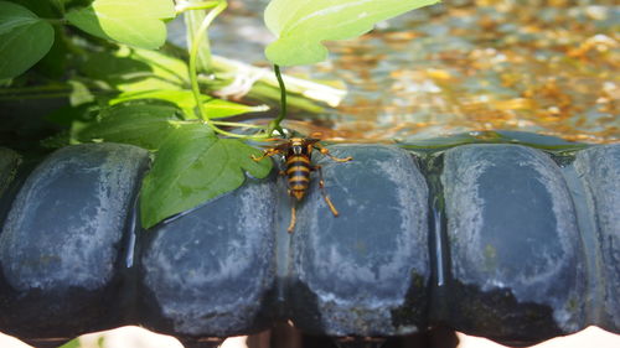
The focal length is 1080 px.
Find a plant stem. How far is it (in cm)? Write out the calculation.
Pixel: (283, 105)
Opposite edges: (278, 131), (279, 67)
Apparent size = sqrt((279 - 278)^2 + (131 - 67)^2) = 64 px
Physical size: about 1.8 cm
Depth = focal length * physical size / apparent size = 1080 * 1.8 / 64 = 30.4 cm
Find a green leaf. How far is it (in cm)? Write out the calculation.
Pixel: (190, 103)
Opposite edges: (110, 99), (264, 110)
Apparent size = sqrt((264 - 110)^2 + (110 - 99)^2) = 154 px
Physical size: about 4.9 cm
Depth = focal length * physical size / apparent size = 1080 * 4.9 / 154 = 34.4 cm
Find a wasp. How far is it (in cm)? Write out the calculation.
Pixel: (300, 169)
Opposite edges: (292, 232), (293, 138)
Apparent size = sqrt((293 - 292)^2 + (232 - 138)^2) = 94 px
Physical size: about 2.3 cm
Depth = focal length * physical size / apparent size = 1080 * 2.3 / 94 = 26.4 cm
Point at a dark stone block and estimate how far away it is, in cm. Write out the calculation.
Pixel: (511, 244)
Opposite edges: (491, 145), (531, 341)
Apparent size = sqrt((531 - 491)^2 + (341 - 145)^2) = 200 px
Physical size: about 4.8 cm
Depth = focal length * physical size / apparent size = 1080 * 4.8 / 200 = 25.9 cm
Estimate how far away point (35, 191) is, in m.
0.269
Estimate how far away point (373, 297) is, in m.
0.255
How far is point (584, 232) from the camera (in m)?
0.266
